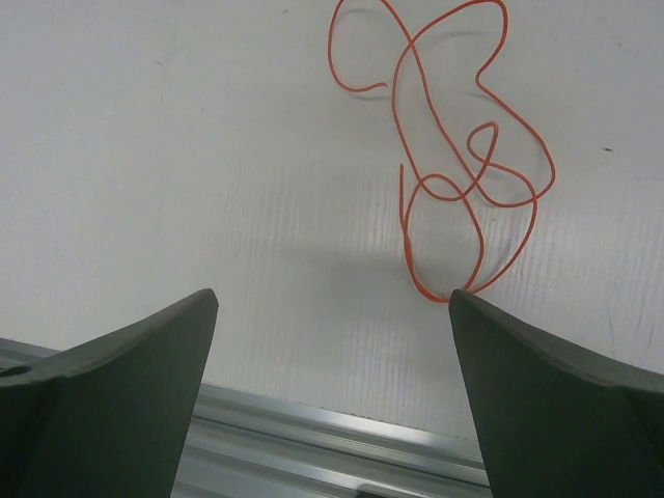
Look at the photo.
Guess how far the spot at pixel 517,434 is from the lens. Tell me briefly.
3.9 inches, roughly.

Camera distance of the spot at pixel 252,409? Tell me briefly.
11.3 inches, roughly.

Would you say the spot at pixel 381,15 lies more than 5 inches from where the camera is? True or false?
true

Checking: how far is the spot at pixel 111,200 from my camera right now? Tell me briefly.
About 12.1 inches from the camera.

depth of the spot at pixel 138,142
Tell me briefly.
Around 11.8 inches.

Estimate depth: the spot at pixel 42,209. Tell me briefly.
12.6 inches, roughly.

What's the z-distance of the spot at pixel 229,407 from the camera? Tell me briefly.
Around 11.5 inches.

Tell me how far it is between the spot at pixel 381,15 and the spot at pixel 111,200. Answer in a sentence.
I'd say 9.1 inches.

